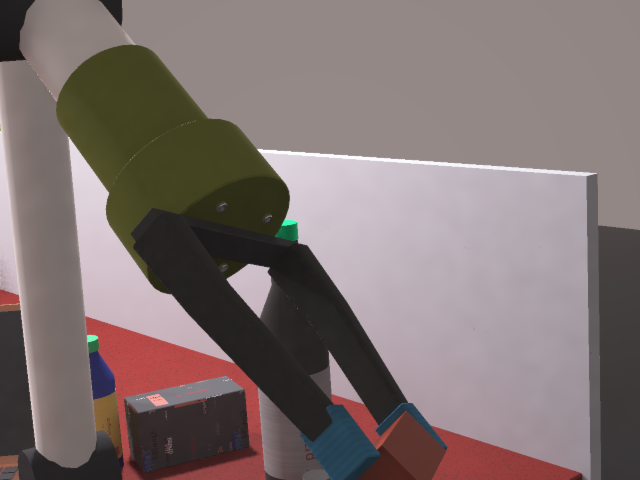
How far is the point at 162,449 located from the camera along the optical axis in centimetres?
122.3

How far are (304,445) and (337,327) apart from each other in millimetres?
639

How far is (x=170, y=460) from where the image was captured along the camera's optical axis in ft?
4.04

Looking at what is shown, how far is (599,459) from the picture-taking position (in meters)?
1.14

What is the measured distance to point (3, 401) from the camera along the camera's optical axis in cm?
125.9

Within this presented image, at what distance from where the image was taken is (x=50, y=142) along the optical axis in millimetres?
736

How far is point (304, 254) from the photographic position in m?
0.47

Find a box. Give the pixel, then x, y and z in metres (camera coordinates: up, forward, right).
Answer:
[186,423], at (-0.215, 1.231, -0.156)

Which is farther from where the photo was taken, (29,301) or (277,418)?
(277,418)

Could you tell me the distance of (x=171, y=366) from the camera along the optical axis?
160.0 centimetres

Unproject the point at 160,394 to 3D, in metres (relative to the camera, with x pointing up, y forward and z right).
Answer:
(-0.185, 1.259, -0.191)

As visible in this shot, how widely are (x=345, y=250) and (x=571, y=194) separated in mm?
361

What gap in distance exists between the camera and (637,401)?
10.217 feet

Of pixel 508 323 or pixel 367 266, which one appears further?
pixel 367 266

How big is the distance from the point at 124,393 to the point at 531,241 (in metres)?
0.66

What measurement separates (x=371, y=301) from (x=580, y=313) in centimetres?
31.5

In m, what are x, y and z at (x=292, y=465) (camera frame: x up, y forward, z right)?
(-0.230, 1.075, -0.028)

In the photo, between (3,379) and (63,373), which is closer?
(63,373)
